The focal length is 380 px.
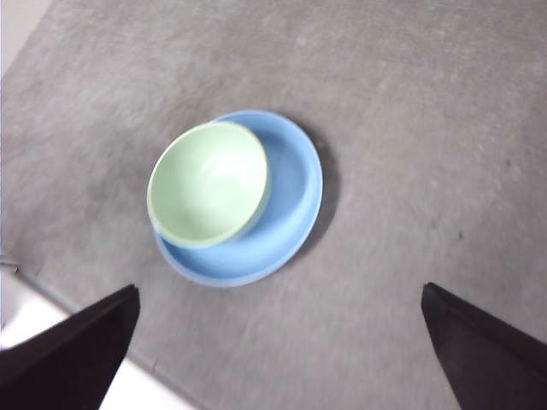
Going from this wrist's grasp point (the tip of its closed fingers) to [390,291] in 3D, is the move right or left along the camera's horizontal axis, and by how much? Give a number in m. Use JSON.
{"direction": "right", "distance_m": 0.099}

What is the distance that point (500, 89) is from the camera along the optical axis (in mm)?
374

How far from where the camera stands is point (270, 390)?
0.36 meters

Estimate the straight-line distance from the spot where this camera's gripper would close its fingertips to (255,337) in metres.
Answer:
0.28

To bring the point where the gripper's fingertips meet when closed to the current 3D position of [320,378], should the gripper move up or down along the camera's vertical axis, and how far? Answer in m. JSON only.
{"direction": "down", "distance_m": 0.128}

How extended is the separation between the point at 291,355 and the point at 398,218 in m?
0.17

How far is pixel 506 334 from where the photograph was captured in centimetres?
8.7

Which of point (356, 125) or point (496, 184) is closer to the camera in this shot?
point (496, 184)

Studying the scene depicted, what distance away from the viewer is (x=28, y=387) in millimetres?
76

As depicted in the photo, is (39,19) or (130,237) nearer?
(130,237)

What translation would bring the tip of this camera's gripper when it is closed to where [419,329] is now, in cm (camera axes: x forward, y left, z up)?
(21.1, -11.9, -7.9)

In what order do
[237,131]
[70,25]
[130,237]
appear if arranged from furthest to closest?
[70,25] > [130,237] > [237,131]

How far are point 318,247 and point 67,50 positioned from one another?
54.1 centimetres

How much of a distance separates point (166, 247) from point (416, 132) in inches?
11.39

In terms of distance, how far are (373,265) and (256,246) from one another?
0.12 m

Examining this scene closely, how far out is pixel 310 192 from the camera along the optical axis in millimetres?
397

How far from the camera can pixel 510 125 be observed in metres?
0.36

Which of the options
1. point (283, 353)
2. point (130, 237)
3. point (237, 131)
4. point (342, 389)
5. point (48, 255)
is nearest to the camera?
point (342, 389)

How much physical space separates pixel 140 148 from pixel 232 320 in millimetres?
263

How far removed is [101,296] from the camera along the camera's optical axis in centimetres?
45.8

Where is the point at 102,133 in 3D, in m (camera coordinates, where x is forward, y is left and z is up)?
(0.541, 0.248, 0.098)

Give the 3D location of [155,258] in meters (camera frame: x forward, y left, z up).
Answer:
(0.449, 0.145, -0.064)

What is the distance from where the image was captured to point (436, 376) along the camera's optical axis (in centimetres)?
31.9

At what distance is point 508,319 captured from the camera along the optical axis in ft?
1.03

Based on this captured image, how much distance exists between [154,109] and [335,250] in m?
0.32

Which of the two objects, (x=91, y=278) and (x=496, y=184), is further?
(x=91, y=278)

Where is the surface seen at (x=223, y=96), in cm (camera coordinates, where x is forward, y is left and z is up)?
(48.9, 7.2, 13.7)
